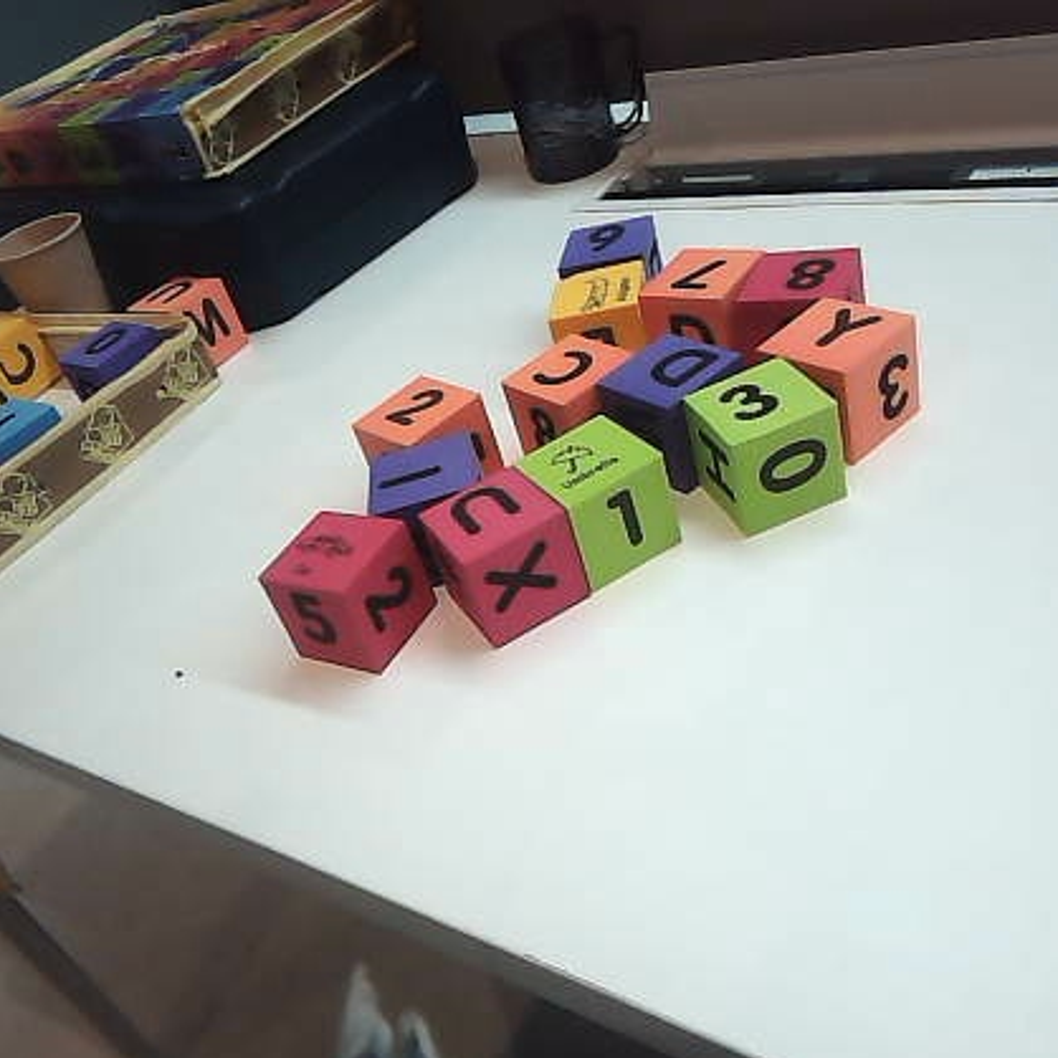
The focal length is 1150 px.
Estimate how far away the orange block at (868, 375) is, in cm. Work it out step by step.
Actual size ≈ 7.0 cm
Edges: (813, 306), (906, 422)
Size in the image = sqrt((906 - 813)^2 + (422 - 306)^2) = 149 px
Distance = focal length * actual size / size in the image = 1150 * 7.0 / 149 = 54.0 cm
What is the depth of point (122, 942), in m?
1.393
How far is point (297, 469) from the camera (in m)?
0.679
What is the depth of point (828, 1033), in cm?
33.6
